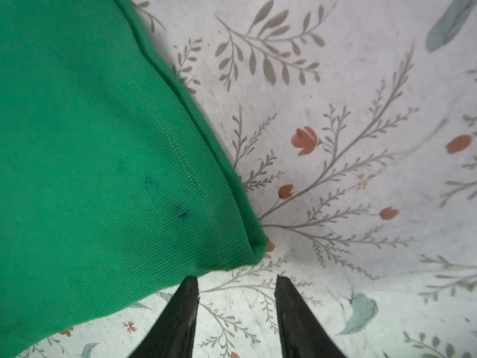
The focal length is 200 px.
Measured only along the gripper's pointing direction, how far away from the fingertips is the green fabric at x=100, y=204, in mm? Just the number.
41

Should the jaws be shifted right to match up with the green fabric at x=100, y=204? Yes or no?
No.

